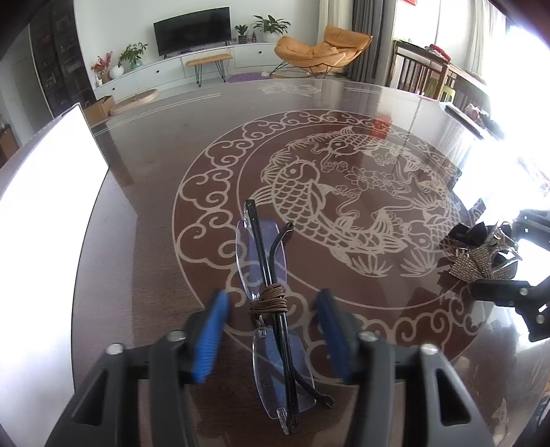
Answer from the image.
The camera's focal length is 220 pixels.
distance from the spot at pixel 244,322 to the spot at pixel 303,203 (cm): 10.4
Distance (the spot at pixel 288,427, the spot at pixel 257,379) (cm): 3.4
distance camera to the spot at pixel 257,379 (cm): 9.8
